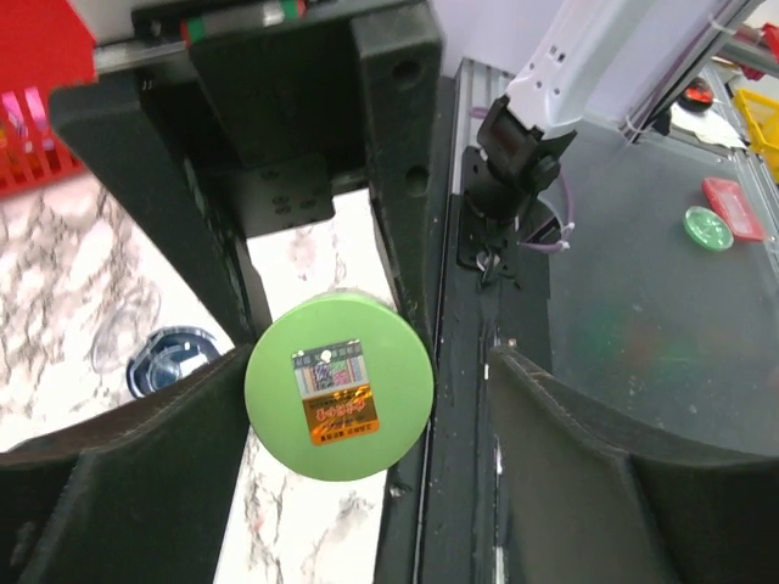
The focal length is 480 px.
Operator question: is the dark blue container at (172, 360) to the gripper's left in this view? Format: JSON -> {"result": true}
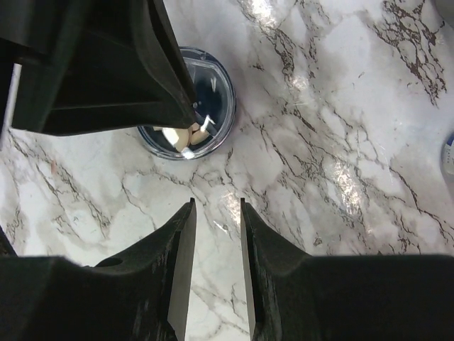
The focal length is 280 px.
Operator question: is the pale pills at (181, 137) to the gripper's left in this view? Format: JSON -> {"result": true}
